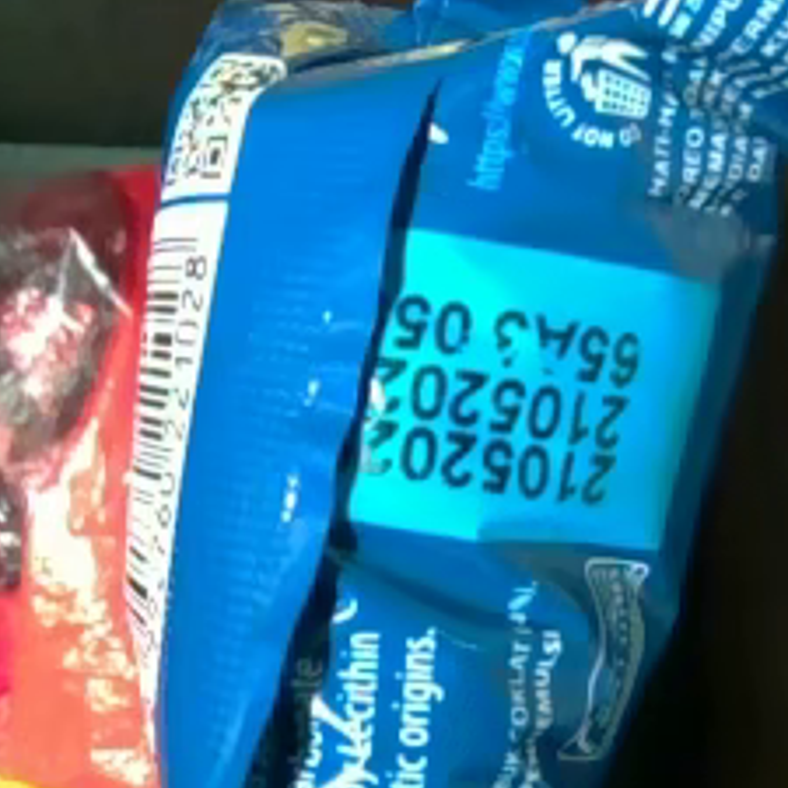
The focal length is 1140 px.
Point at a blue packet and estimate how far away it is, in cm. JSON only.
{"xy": [471, 218], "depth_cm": 5.9}
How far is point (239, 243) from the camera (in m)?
0.064
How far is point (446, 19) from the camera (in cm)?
7.1
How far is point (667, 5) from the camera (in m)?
0.062
